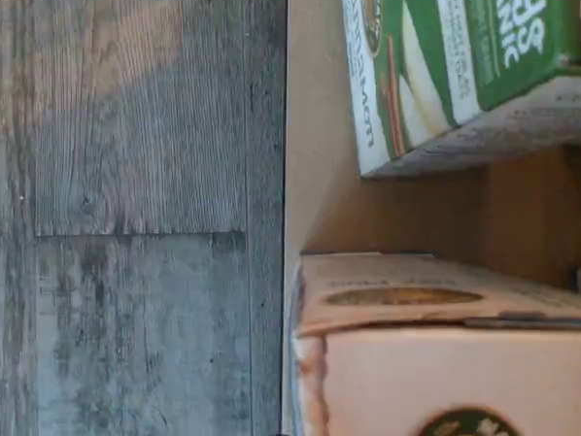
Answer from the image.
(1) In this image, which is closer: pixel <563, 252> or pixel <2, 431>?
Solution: pixel <563, 252>
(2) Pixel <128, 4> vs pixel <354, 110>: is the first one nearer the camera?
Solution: nope
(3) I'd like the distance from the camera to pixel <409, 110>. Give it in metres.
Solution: 0.175 m
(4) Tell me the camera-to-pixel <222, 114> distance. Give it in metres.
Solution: 0.372 m
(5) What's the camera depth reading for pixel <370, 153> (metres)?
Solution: 0.249 m
